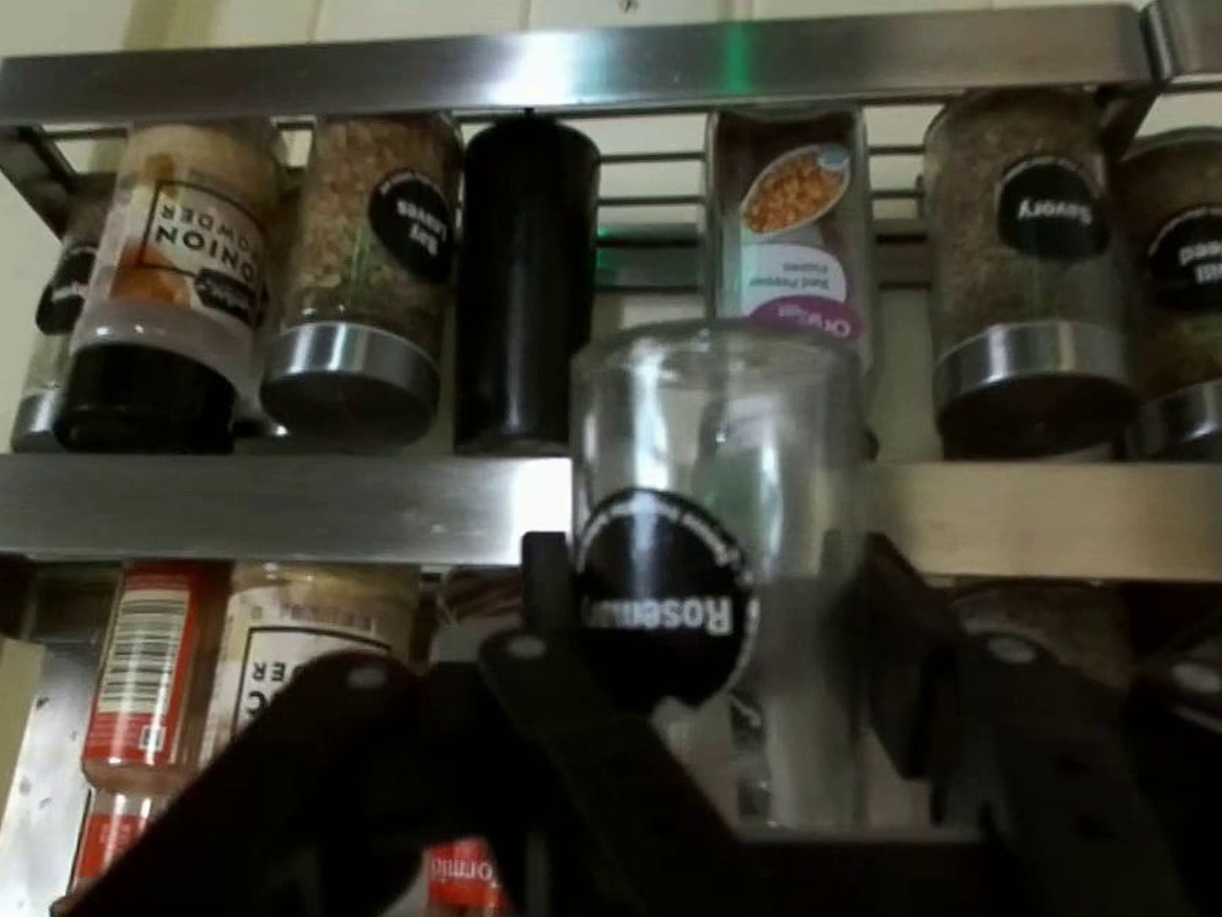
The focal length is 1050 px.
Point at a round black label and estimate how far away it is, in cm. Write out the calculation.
Pixel: (1053, 217)
Edge pixels: (997, 208), (1104, 208)
Size in pixels = 1104 − 997 = 107 px
Physical size ≈ 2.4 cm
Distance = focal length × physical size / size in pixels = 1050 × 2.4 / 107 = 23.6 cm
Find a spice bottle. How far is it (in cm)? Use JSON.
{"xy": [1028, 317], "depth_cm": 23.9}
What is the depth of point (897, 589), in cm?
14.3
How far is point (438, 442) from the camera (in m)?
0.287
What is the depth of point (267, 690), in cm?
22.3
